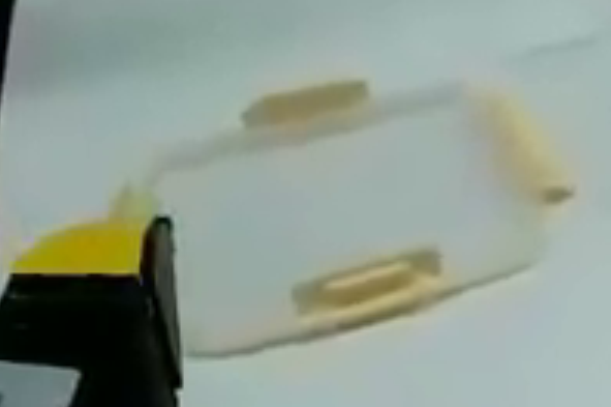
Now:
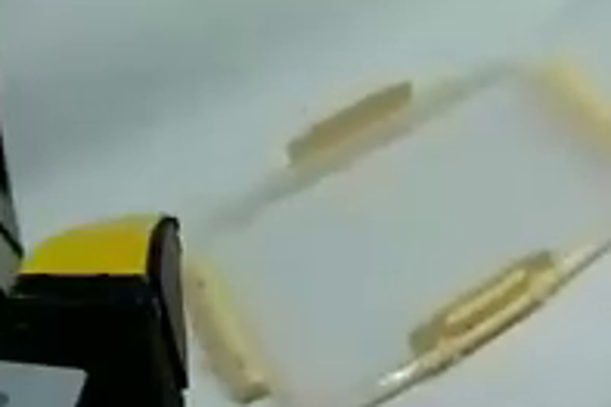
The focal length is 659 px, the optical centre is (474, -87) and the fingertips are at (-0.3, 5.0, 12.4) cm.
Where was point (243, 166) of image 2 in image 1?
[204, 121]
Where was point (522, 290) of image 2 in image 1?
[404, 284]
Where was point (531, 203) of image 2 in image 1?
[445, 215]
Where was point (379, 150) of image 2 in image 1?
[328, 138]
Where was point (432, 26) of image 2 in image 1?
[406, 43]
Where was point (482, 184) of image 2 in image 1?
[405, 188]
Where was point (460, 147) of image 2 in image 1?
[399, 151]
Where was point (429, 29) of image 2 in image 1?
[402, 45]
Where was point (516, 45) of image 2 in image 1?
[476, 71]
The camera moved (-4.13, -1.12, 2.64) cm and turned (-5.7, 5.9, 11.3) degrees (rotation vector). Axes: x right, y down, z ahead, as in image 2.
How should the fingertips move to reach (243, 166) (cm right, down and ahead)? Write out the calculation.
Same point in image 1: (204, 121)
Lens distortion: noticeable, but triangulation still works here
Without the rotation = (204, 121) rotated by (5.7, -5.9, -11.3) degrees = (172, 115)
Parallax in x = 172 - 243 = -71 px
Pixels from centre = 172 - 474 = -302 px
Depth = (focal length · move right - pixels from centre · move ahead) / parallax = (659 · (-4.13) - (-302) · 2.64) / (-71) = (-2721.67 - (-797.28)) / (-71) = -1924.39 / (-71) = 27.1 cm
Right of the camera ≈ -10.5 cm
Down from the camera ≈ 11.5 cm
Offset = (right, down, depth) - fingertips = (-10.5, 11.5, 27.1) - (-0.3, 5.0, 12.4) = (-10.2, 6.5, 14.7) cm
If I closed now, would that point be between the fingertips? no
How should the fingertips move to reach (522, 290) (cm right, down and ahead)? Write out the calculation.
Same point in image 1: (404, 284)
Lens distortion: noticeable, but triangulation still works here
Without the rotation = (404, 284) rotated by (5.7, -5.9, -11.3) degrees = (405, 218)
Parallax in x = 405 - 522 = -117 px
Pixels from centre = 405 - 474 = -69 px
Depth = (focal length · move right - pixels from centre · move ahead) / parallax = (659 · (-4.13) - (-69) · 2.64) / (-117) = (-2721.67 - (-182.16)) / (-117) = -2539.51 / (-117) = 21.7 cm
Right of the camera ≈ 1.8 cm
Down from the camera ≈ 14.1 cm
Offset = (right, down, depth) - fingertips = (1.8, 14.1, 21.7) - (-0.3, 5.0, 12.4) = (2.1, 9.1, 9.3) cm
If I closed now, would that point be between the fingertips? no
